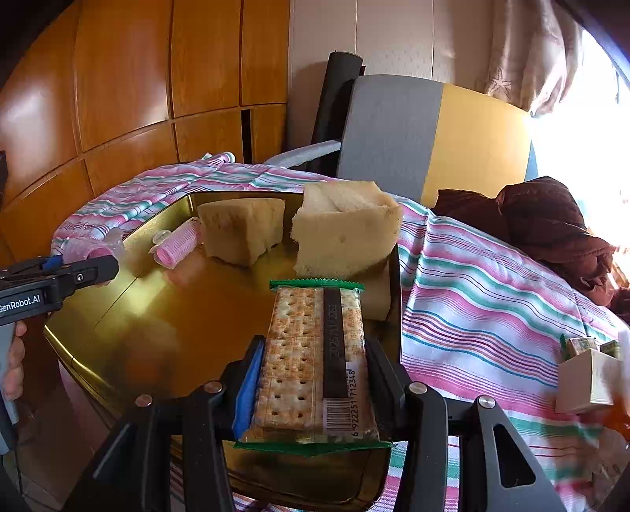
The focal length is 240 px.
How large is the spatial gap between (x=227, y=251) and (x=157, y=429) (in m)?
0.201

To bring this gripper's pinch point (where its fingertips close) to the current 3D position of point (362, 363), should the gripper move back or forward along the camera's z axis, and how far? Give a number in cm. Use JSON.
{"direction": "back", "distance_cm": 3.0}

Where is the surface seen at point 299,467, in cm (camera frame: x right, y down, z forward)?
(-0.9, 11.3, 11.1)

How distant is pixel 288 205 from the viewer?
282 mm

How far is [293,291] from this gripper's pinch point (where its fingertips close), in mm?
32

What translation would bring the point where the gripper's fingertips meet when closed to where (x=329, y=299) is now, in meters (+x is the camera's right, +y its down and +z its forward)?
(0.007, -0.024, 0.000)

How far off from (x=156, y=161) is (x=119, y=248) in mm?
814

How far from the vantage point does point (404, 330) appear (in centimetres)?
18.6

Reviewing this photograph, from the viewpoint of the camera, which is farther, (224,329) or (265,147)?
(265,147)

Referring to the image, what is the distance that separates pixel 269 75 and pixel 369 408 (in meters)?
1.448

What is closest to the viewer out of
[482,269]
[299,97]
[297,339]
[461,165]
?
[297,339]

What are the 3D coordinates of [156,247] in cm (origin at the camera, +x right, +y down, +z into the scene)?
(-17.5, -3.3, 22.8)

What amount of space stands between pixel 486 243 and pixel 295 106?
4.377 feet

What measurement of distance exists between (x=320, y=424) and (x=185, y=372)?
0.426ft

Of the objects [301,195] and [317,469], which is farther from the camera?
[301,195]

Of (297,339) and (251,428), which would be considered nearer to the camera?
(251,428)

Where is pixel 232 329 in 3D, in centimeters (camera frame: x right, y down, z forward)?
(-6.7, 4.3, 18.9)

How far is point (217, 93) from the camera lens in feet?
2.541

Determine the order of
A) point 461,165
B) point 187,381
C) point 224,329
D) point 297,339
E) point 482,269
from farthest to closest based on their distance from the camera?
1. point 461,165
2. point 482,269
3. point 224,329
4. point 187,381
5. point 297,339

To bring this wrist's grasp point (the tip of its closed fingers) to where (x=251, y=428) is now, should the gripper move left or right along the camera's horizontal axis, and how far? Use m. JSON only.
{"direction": "left", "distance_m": 0.024}

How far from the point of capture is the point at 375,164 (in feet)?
2.858

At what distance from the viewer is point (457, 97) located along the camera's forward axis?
593 millimetres

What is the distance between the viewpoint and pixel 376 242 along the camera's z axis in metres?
0.169

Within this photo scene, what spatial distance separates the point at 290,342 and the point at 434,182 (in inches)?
35.56

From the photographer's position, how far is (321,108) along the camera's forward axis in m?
0.939

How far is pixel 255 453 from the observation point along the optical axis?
117 mm

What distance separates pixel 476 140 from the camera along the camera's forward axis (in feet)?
2.045
